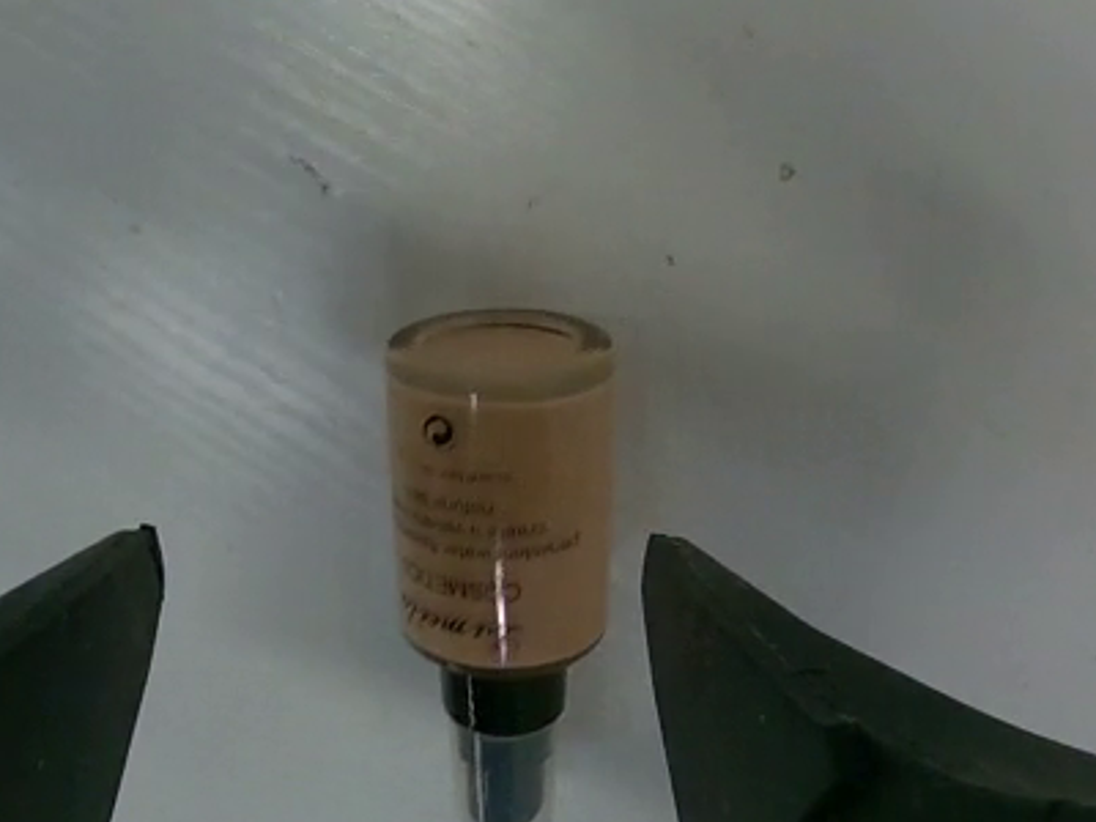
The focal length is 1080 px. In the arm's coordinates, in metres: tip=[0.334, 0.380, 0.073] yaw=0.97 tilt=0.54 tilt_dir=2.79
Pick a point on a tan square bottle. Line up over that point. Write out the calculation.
Tan square bottle: pixel (502, 395)
Going straight down, the gripper lands at: (417, 507)
Gap right in the picture ≈ 0.012 m
Gap up in the picture ≈ 0.019 m
Picture right, in the arm's axes = (cos(yaw), sin(yaw)) = (cos(0.97), sin(0.97)) = (0.565, 0.825)
Picture up, in the arm's axes = (-sin(yaw), cos(yaw)) = (-0.825, 0.565)
Move = gap right · picture right + gap up · picture up = 0.012 · (0.565, 0.825) + 0.019 · (-0.825, 0.565) = (-0.009, 0.021) m
Goal = tip + move = (0.334, 0.380) + (-0.009, 0.021) = (0.325, 0.401) m
Length of the move = √((-0.009)² + 0.021²) = 0.023 m
Already lined up (within 0.02 m)? 0.023 ≥ 0.02, so no
